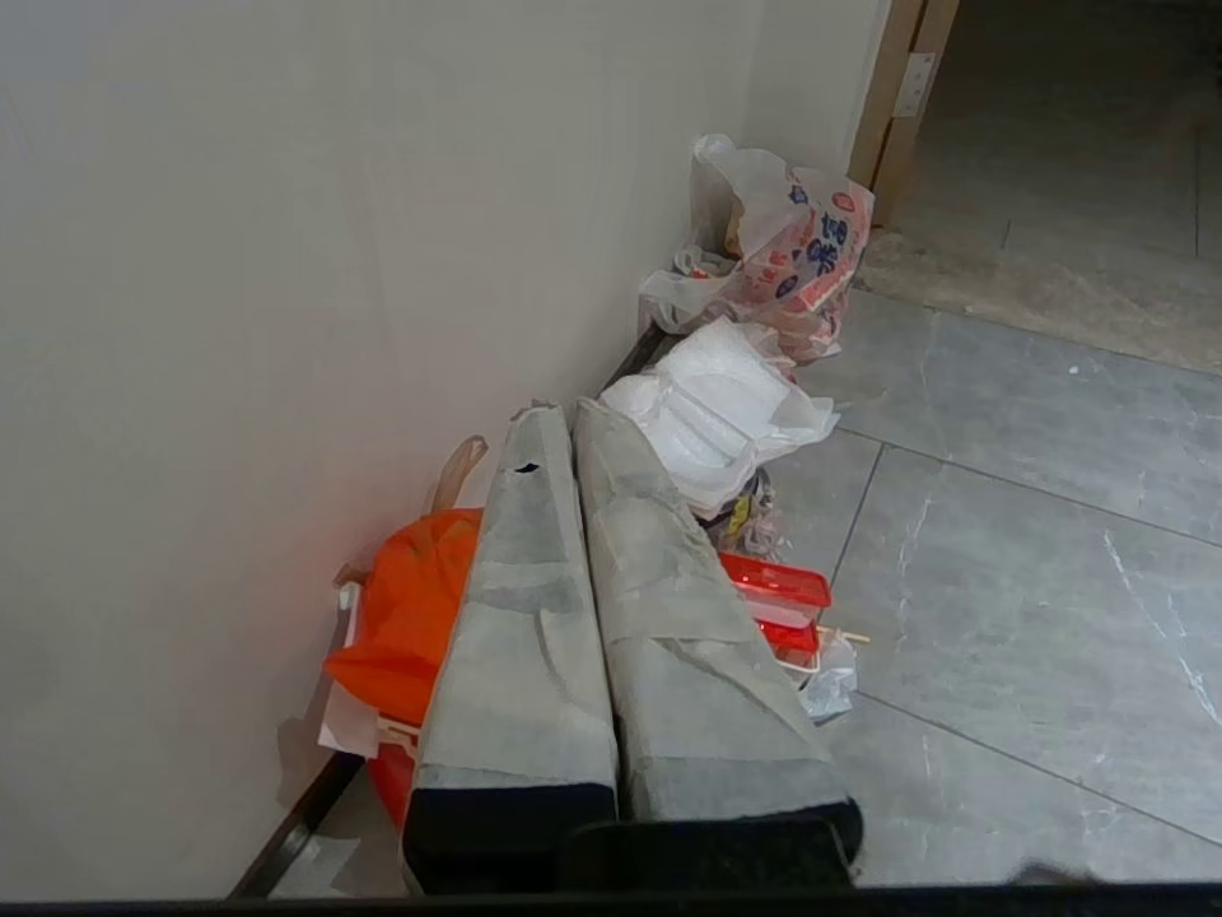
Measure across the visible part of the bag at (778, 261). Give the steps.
Real size: about 24.8 cm
Edge pixels: (692, 231), (848, 286)
Apparent size = sqrt((848 - 692)^2 + (286 - 231)^2) = 165 px
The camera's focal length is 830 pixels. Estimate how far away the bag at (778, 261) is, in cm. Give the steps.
Depth = focal length * real size / apparent size = 830 * 24.8 / 165 = 124.8 cm
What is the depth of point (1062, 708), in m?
0.861
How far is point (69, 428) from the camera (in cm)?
43.4
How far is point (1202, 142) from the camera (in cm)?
178.9
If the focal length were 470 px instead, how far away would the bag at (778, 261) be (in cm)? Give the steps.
Depth = focal length * real size / apparent size = 470 * 24.8 / 165 = 70.6 cm
